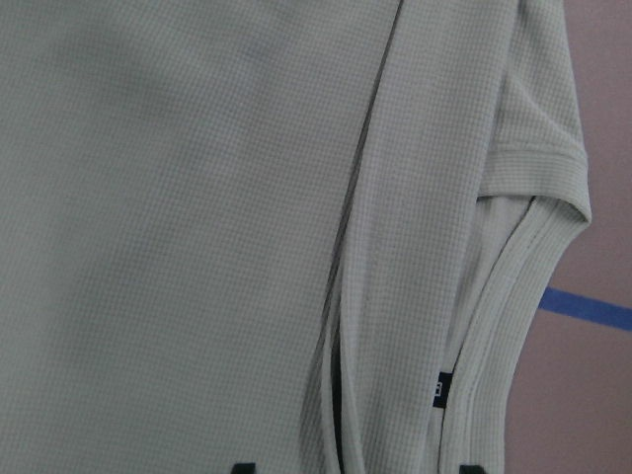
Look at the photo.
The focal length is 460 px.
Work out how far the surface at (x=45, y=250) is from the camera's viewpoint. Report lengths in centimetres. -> 17.2 centimetres.
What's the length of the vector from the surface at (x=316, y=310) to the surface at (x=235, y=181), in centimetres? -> 6.0 centimetres.
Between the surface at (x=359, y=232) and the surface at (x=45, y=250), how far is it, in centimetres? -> 12.0 centimetres.
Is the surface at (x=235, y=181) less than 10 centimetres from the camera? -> No.
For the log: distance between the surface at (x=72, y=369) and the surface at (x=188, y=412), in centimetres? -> 4.6 centimetres.
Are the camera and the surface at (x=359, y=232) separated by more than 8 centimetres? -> Yes.
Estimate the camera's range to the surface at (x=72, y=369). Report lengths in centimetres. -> 17.1 centimetres.
